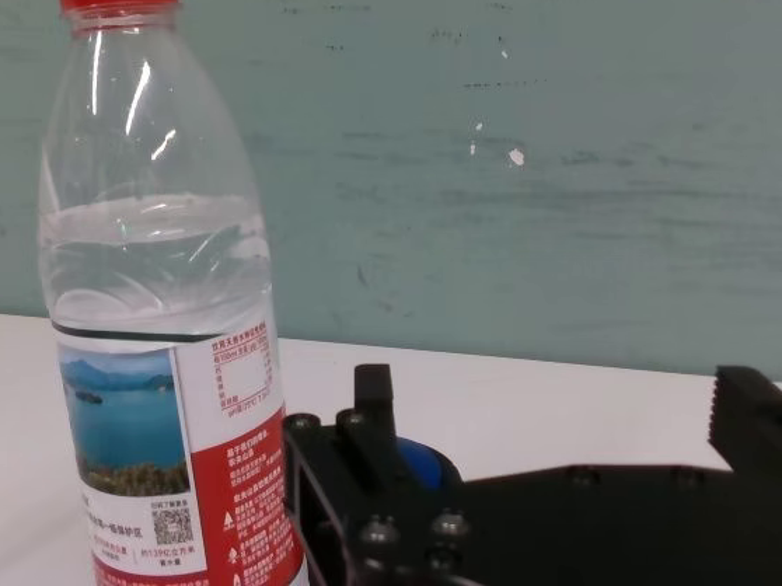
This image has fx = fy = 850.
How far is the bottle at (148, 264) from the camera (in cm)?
23.0
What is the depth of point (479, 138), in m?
0.491
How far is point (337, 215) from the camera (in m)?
0.545
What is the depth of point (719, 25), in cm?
42.5
